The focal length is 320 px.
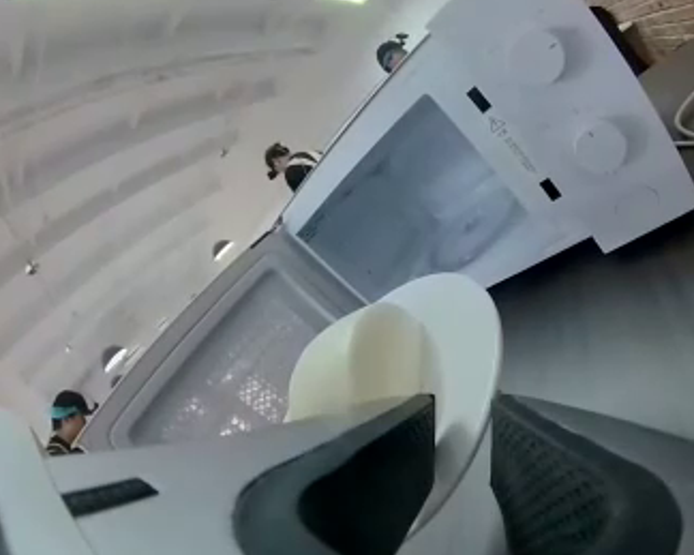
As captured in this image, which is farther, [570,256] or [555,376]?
[570,256]

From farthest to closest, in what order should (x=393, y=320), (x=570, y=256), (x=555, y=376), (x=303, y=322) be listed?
(x=303, y=322) > (x=570, y=256) > (x=555, y=376) > (x=393, y=320)

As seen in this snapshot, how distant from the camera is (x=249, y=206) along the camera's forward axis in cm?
542.3

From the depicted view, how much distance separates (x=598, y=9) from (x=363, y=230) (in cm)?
150.4

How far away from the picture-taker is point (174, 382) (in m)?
0.368

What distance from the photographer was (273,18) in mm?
3405

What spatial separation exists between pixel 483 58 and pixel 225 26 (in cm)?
408.1

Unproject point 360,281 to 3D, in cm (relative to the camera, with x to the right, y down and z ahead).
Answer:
(2.0, 0.7, 49.3)

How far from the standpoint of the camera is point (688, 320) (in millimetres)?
130

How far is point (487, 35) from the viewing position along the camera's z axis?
0.163 m

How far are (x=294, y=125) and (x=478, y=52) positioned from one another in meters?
5.434

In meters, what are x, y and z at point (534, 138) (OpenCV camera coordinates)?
(0.131, -0.102, 0.191)

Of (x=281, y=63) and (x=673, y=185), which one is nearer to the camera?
(x=673, y=185)

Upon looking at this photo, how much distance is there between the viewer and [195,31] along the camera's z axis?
9.131 ft

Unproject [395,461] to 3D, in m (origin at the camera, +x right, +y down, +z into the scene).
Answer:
(0.011, 0.054, 0.090)

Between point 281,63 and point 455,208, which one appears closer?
point 455,208

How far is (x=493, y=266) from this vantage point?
331mm

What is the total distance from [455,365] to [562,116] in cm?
18.4

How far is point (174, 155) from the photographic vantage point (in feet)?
14.312

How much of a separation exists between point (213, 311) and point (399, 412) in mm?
350

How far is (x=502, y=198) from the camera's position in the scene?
422mm

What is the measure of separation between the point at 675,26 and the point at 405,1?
400.7 cm

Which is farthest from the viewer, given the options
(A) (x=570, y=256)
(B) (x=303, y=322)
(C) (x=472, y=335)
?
(B) (x=303, y=322)
